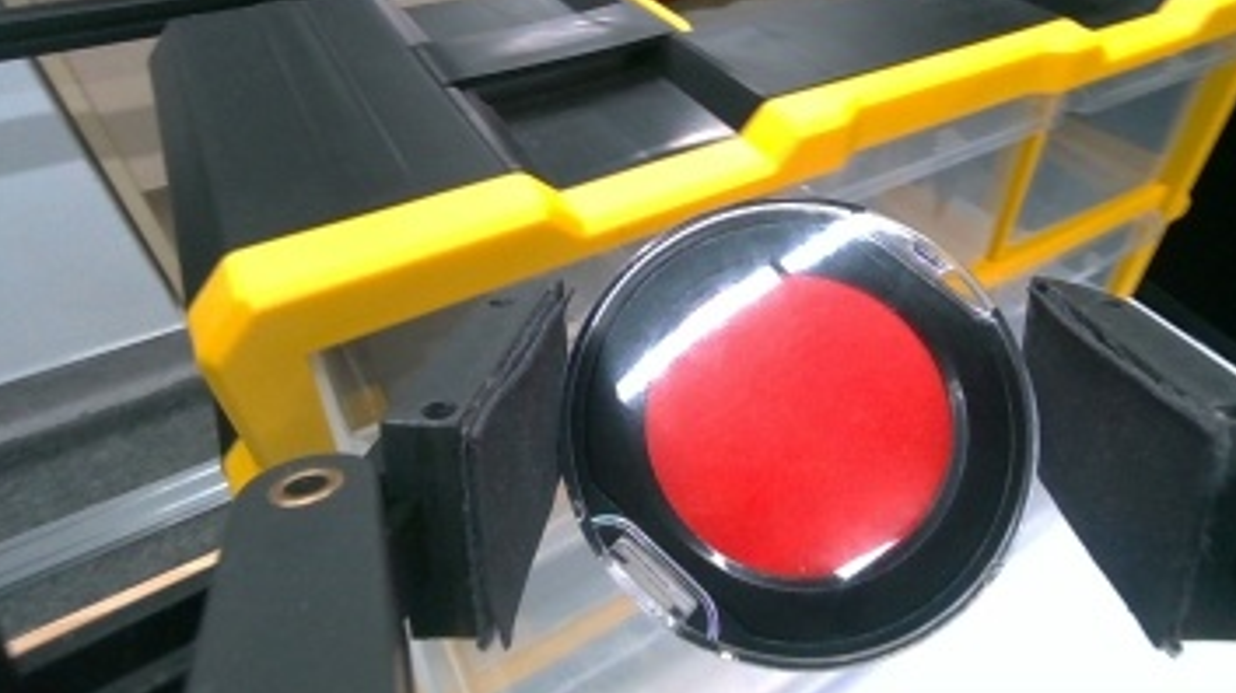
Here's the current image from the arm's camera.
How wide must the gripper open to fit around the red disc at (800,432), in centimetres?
I'd estimate 3.3cm.
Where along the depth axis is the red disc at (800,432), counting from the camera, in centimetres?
The camera is 8.1cm from the red disc at (800,432).
